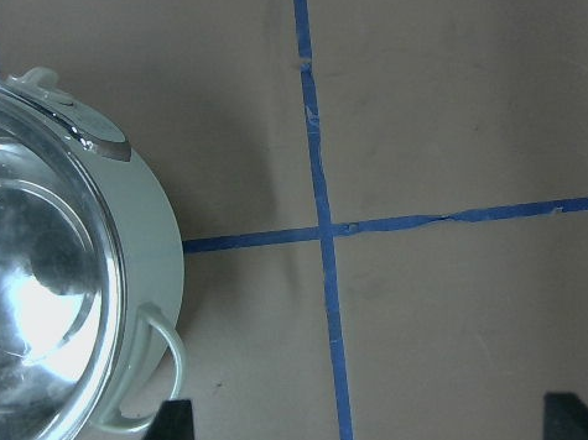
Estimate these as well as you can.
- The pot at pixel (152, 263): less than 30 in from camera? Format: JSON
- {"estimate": true}
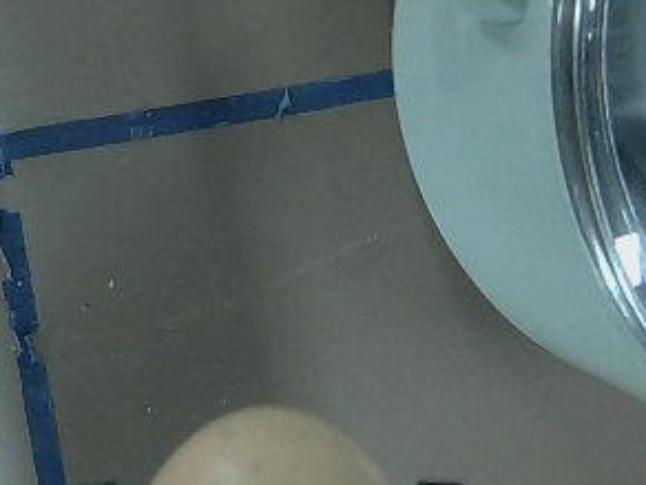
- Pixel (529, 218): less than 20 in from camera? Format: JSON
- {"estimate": true}
